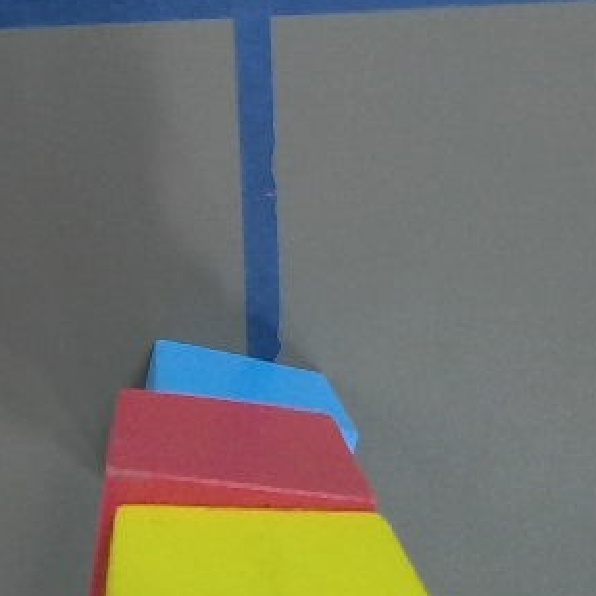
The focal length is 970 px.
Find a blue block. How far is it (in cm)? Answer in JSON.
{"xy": [186, 369], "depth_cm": 24.8}
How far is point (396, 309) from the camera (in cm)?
27.3
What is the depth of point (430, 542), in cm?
28.1
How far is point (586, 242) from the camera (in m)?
0.273
